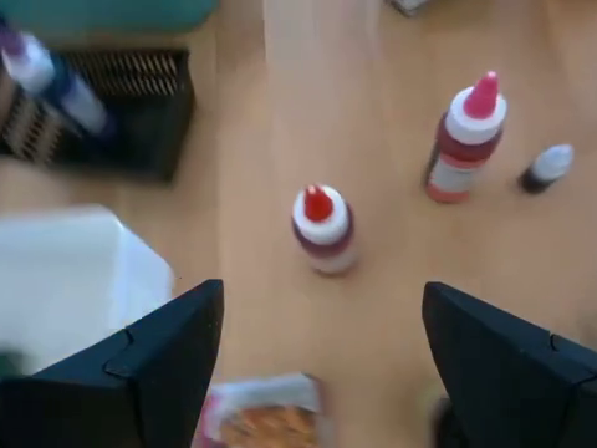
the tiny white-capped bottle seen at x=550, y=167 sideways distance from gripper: Right: 0.156 m
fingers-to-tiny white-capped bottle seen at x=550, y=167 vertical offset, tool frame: Up: 0.006 m
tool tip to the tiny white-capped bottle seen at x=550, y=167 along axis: 0.153 m
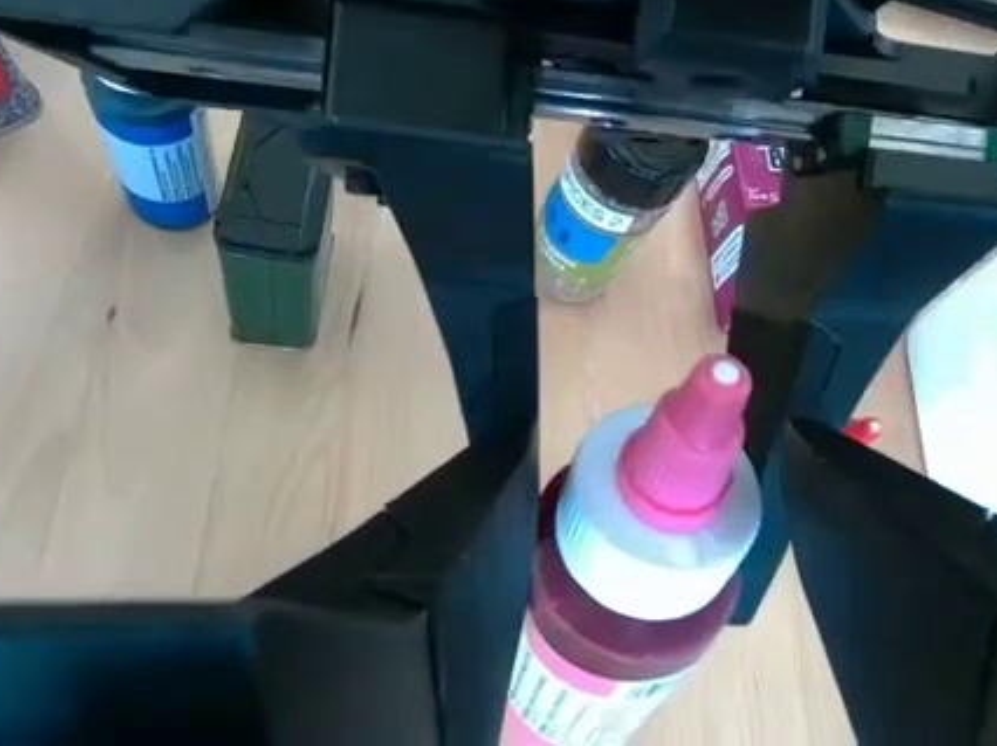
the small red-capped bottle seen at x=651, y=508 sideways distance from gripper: Left: 0.004 m
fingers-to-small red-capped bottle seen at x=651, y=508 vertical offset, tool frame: Down: 0.001 m
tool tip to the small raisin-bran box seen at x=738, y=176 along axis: 0.270 m
